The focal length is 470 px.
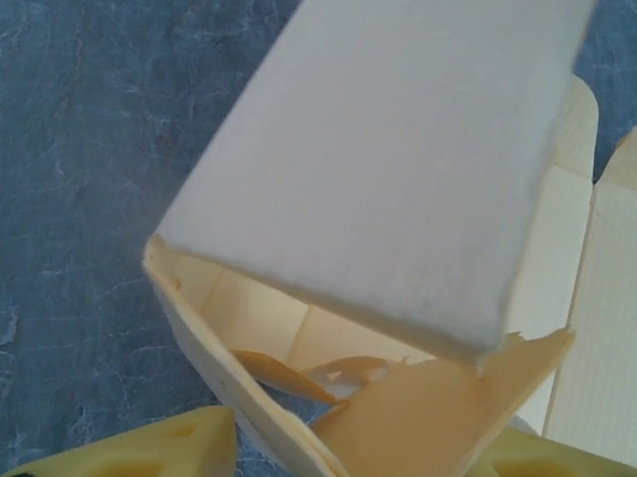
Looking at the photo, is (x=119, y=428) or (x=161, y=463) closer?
(x=161, y=463)

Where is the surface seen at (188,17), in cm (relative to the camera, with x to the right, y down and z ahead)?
(-5.9, -10.0, 21.5)

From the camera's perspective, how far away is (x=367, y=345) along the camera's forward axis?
0.161m

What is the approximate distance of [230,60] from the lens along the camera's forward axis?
21.1 cm

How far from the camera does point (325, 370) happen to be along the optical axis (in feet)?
0.512

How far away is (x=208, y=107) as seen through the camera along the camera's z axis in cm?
20.1

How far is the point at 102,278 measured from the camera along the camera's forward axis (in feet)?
0.556

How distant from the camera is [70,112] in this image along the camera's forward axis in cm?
18.9

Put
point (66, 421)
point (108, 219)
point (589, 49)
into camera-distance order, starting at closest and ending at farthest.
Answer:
point (66, 421), point (108, 219), point (589, 49)

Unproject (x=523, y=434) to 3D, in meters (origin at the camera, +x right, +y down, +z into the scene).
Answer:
(0.034, 0.032, 0.076)

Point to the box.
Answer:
(397, 180)

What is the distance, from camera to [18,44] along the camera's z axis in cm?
19.5

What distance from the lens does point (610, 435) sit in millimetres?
175

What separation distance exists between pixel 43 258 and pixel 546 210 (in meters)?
0.200

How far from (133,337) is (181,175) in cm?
6.5

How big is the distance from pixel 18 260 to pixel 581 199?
8.90 inches

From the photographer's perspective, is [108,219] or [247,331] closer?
[247,331]

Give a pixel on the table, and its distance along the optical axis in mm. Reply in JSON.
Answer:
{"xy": [37, 144], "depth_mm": 182}

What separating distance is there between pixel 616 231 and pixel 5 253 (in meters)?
0.242
